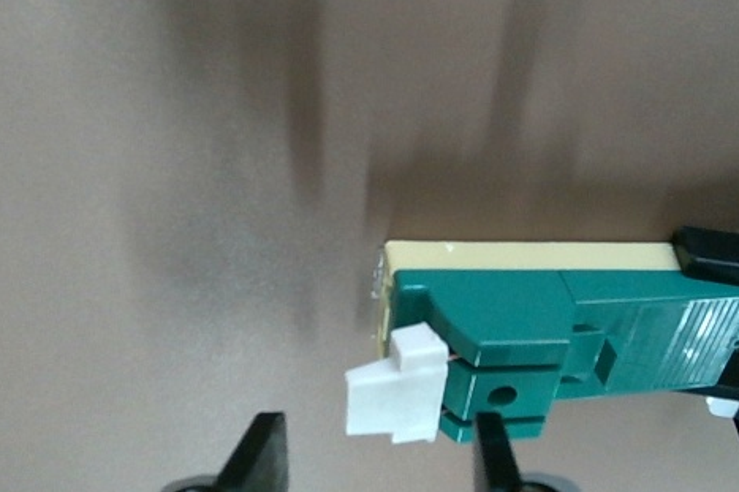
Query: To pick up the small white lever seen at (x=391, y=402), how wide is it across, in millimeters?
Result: 27 mm.
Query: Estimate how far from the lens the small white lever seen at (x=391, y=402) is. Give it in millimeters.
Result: 167 mm.
